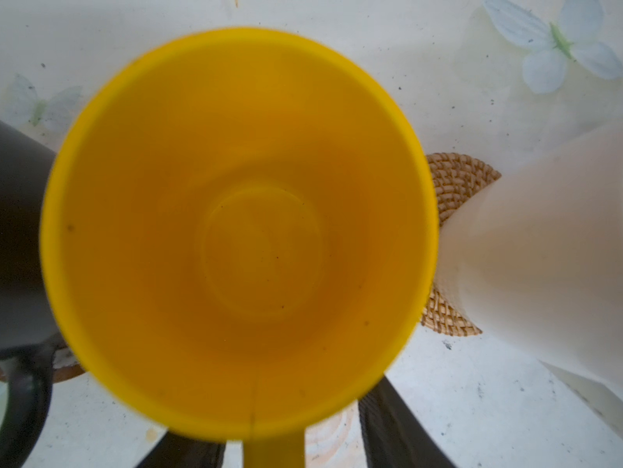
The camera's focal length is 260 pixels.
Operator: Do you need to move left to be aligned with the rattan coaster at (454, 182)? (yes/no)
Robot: No.
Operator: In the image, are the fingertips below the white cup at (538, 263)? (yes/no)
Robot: Yes.
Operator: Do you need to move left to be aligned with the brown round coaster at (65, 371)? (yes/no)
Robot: Yes.
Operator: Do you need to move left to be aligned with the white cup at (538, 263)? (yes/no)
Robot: No.
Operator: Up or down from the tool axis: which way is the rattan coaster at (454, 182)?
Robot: You'd move up.
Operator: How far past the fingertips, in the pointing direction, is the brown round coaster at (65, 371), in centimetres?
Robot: 2.6 cm more.
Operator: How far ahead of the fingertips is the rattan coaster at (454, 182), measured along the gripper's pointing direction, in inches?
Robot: Approx. 4.0 in.
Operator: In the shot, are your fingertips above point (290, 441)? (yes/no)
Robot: Yes.
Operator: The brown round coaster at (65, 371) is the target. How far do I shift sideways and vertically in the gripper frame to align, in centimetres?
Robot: You'd move 11.3 cm left and 3.1 cm down.
